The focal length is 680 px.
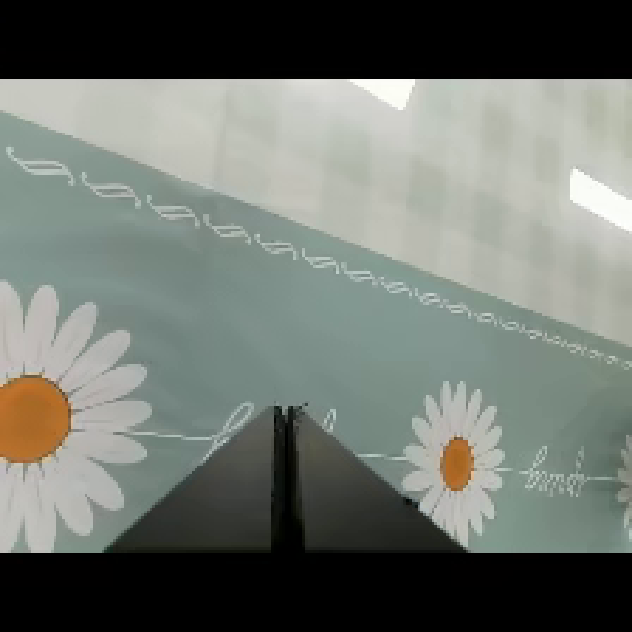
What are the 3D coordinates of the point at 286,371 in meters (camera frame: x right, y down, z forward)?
(-0.005, 0.026, 0.396)

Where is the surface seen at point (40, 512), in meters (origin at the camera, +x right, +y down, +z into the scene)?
(-0.113, 0.082, 0.301)

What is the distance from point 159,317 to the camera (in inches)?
13.55

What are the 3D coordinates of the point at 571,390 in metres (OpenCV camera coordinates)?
(0.248, 0.057, 0.607)

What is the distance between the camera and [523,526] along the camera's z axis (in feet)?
1.795

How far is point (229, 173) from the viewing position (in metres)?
0.377

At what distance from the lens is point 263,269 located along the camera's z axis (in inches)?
15.33

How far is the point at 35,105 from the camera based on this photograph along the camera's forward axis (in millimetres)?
309

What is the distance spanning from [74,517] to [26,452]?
38mm

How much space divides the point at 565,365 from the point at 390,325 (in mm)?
231

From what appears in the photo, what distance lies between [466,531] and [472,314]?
0.531ft

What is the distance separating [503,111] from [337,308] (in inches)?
10.00

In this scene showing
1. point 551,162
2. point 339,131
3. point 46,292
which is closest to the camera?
point 46,292

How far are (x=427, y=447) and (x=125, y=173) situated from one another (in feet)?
0.906

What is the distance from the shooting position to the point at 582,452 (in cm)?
61.6

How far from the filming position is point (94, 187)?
32.5 centimetres

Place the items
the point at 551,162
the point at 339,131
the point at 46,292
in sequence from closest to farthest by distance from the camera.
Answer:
the point at 46,292
the point at 339,131
the point at 551,162

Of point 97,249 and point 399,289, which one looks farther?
point 399,289

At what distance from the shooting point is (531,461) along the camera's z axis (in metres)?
0.560

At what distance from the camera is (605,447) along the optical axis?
0.642m

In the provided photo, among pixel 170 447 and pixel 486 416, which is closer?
pixel 170 447

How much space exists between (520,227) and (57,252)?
0.393 m

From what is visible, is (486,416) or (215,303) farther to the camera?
(486,416)
